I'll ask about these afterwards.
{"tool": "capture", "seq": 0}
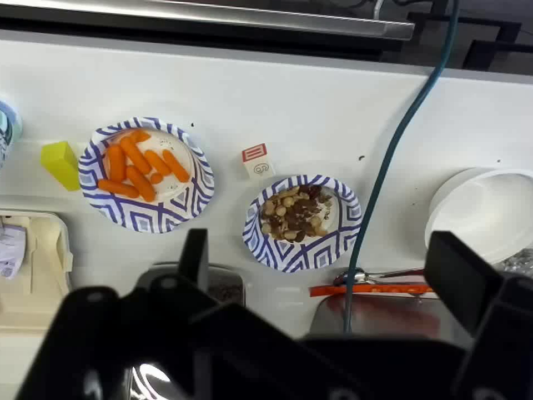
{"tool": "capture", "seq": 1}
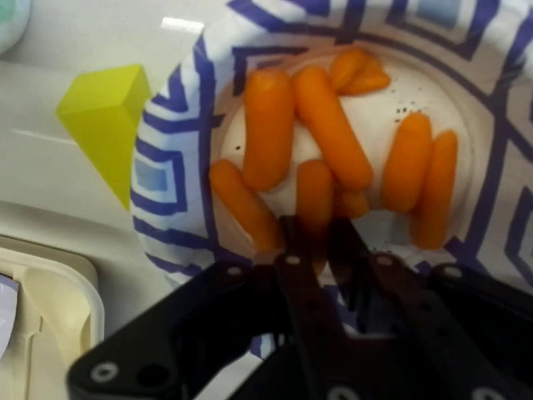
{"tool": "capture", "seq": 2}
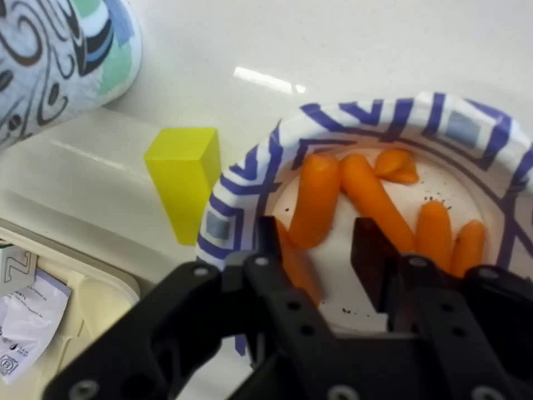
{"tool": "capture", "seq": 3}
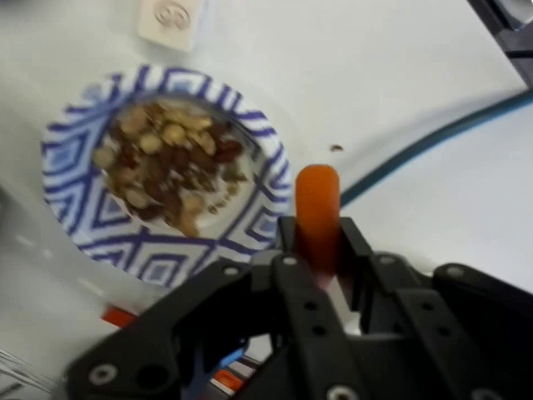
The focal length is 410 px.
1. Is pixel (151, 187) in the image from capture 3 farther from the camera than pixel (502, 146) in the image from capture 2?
Yes.
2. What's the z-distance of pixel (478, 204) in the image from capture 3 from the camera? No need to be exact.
29 cm.
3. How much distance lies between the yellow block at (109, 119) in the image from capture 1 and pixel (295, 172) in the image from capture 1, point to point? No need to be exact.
7 cm.
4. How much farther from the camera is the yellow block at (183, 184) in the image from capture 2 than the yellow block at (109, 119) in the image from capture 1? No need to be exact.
4 cm.
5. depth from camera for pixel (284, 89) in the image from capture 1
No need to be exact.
13 cm.
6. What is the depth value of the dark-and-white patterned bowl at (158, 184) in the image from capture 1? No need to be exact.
13 cm.
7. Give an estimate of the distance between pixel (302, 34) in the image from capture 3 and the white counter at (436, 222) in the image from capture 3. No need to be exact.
16 cm.
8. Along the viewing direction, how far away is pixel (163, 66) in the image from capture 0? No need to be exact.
42 cm.
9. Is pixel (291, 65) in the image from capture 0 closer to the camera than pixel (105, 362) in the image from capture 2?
No.
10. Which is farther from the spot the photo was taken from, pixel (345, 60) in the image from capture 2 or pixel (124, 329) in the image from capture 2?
Pixel (345, 60) in the image from capture 2.
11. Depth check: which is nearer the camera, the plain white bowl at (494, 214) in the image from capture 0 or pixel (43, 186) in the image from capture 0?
Pixel (43, 186) in the image from capture 0.
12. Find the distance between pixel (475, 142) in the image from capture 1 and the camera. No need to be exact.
15 cm.
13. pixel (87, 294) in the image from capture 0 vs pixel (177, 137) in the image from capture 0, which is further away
Pixel (177, 137) in the image from capture 0.
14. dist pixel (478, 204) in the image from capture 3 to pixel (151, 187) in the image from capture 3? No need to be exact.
22 cm.
